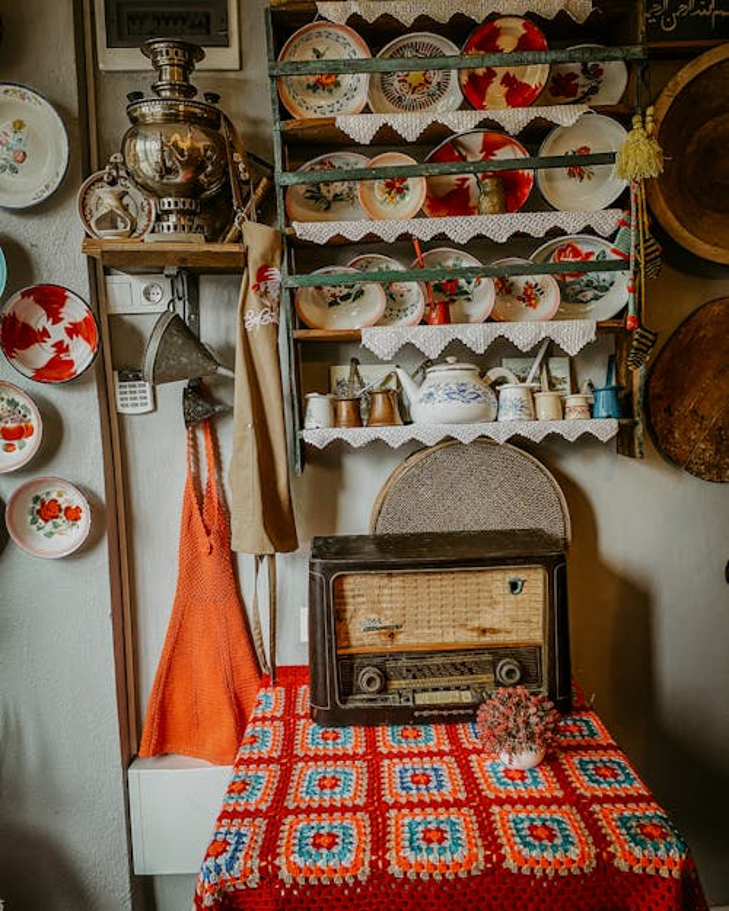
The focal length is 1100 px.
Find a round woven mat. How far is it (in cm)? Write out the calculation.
Position in the image: (471, 493)
Endpoints: (378, 494), (562, 493)
Size in the image = sqrt((562 - 378)^2 + (494 - 493)^2) = 184 px
Actual size: about 45.3 cm
Depth = focal length * actual size / size in the image = 1100 * 45.3 / 184 = 270.8 cm
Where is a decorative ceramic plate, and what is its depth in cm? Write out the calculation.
Position in the image: (473, 184)
Endpoints: (426, 194), (528, 153)
Size in the image = sqrt((528 - 426)^2 + (194 - 153)^2) = 110 px
Actual size: about 26.4 cm
Depth = focal length * actual size / size in the image = 1100 * 26.4 / 110 = 264.0 cm
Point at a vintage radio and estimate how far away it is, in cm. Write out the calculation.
Position in the image: (435, 623)
Endpoints: (309, 643), (566, 605)
Size in the image = sqrt((566 - 309)^2 + (643 - 605)^2) = 260 px
Actual size: about 55.5 cm
Depth = focal length * actual size / size in the image = 1100 * 55.5 / 260 = 234.8 cm
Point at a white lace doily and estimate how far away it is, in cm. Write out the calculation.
Position in the image: (467, 226)
Endpoints: (295, 232), (618, 220)
Size in the image = sqrt((618 - 295)^2 + (232 - 220)^2) = 323 px
Actual size: about 74.8 cm
Depth = focal length * actual size / size in the image = 1100 * 74.8 / 323 = 254.7 cm
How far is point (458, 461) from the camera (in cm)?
270.9
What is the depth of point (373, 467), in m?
2.796
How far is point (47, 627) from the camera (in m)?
2.729
